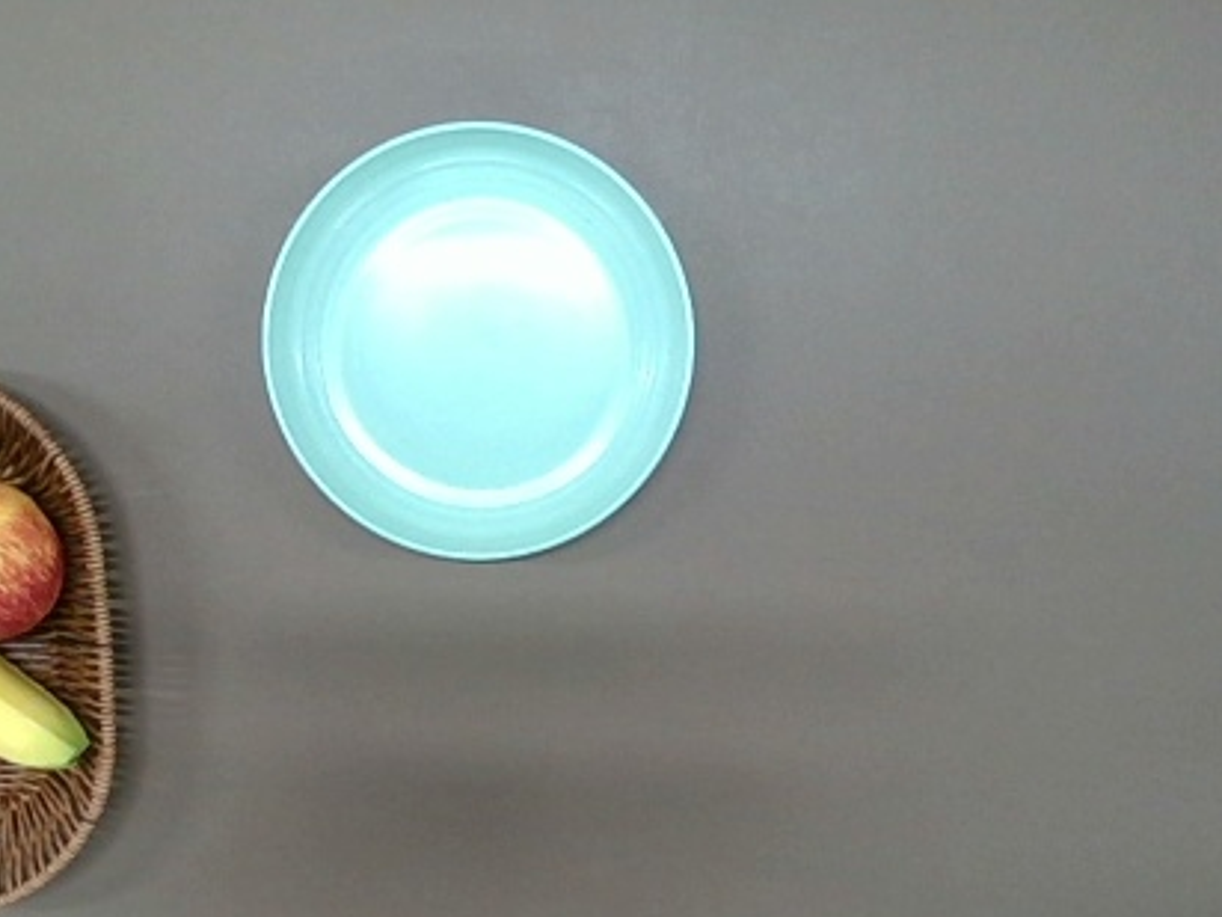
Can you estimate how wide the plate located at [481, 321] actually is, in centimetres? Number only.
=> 19.6
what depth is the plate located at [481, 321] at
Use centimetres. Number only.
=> 54.0
